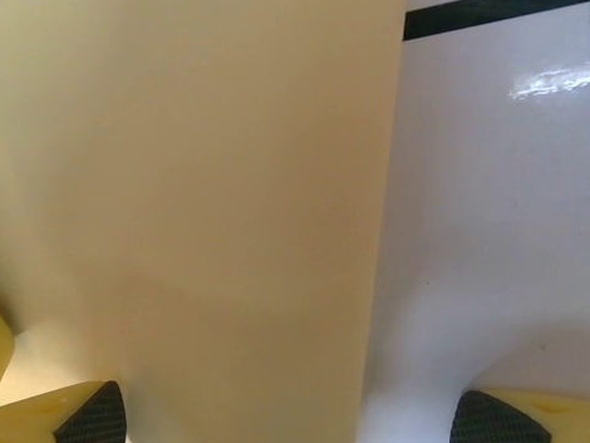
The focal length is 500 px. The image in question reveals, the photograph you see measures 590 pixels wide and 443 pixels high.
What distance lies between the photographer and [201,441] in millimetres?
102

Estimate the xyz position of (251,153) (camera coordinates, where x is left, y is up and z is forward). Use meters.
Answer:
(0.007, 0.011, 0.081)

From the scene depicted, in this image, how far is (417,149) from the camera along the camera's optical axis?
0.249 feet

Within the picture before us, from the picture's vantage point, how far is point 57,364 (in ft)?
0.34

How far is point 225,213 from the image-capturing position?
8.6 cm

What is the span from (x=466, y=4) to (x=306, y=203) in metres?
0.04

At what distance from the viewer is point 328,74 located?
75mm

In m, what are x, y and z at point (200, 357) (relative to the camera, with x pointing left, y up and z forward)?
(0.018, -0.026, 0.095)

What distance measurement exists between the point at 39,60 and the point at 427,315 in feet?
0.26

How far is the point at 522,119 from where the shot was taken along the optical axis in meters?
0.07

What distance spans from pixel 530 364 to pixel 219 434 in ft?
0.20

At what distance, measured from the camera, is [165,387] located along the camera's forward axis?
99mm

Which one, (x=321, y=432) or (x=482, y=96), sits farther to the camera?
(x=321, y=432)

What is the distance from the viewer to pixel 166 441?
104 mm

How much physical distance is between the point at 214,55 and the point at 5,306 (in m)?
0.07

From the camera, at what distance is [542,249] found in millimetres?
77

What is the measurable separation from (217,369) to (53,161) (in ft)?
0.16

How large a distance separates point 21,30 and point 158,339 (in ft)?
0.20

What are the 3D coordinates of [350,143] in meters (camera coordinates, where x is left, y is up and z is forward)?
(-0.009, 0.012, 0.078)
